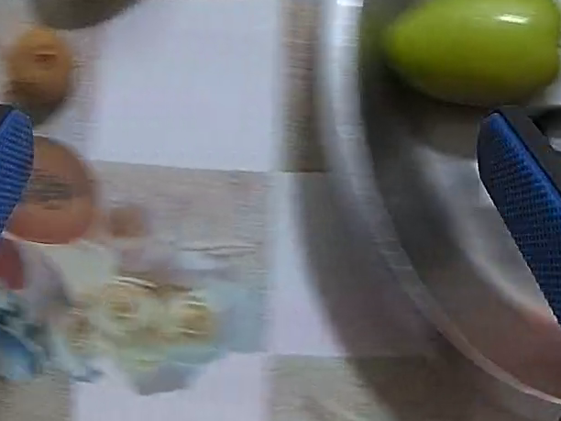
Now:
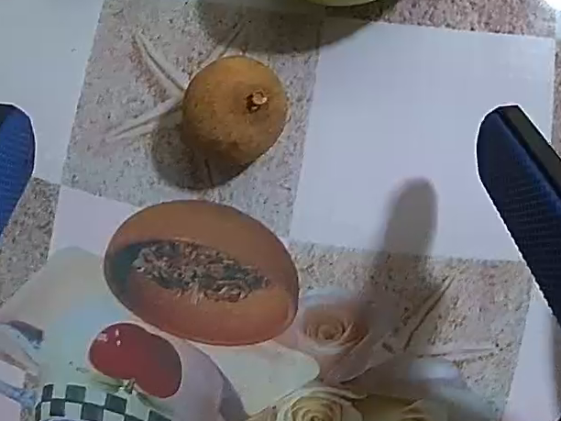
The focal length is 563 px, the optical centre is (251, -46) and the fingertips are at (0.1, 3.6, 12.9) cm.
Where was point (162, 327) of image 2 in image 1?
[11, 232]
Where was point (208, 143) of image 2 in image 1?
[21, 89]
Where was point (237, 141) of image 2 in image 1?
[32, 82]
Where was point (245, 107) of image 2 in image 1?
[35, 57]
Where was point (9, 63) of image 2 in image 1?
out of view
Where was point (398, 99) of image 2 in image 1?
[159, 52]
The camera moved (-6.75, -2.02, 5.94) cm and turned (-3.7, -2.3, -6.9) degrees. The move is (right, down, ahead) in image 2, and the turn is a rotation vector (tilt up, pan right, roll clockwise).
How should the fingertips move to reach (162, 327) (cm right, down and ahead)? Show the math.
In image 1: (11, 232)
Lens distortion: too large to triangulate
Estimated depth ≈ 12.6 cm
Right of the camera ≈ -2.4 cm
Down from the camera ≈ 10.1 cm
Offset = (right, down, depth) − fingertips = (-2.4, 10.1, 12.6) − (0.1, 3.6, 12.9) = (-2.5, 6.5, -0.3) cm
Between the fingers? no
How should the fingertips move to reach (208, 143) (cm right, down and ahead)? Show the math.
In image 1: (21, 89)
Lens distortion: too large to triangulate
Estimated depth ≈ 12.6 cm
Right of the camera ≈ -1.0 cm
Down from the camera ≈ 4.4 cm
Offset = (right, down, depth) − fingertips = (-1.0, 4.4, 12.6) − (0.1, 3.6, 12.9) = (-1.1, 0.8, -0.3) cm
Between the fingers? yes
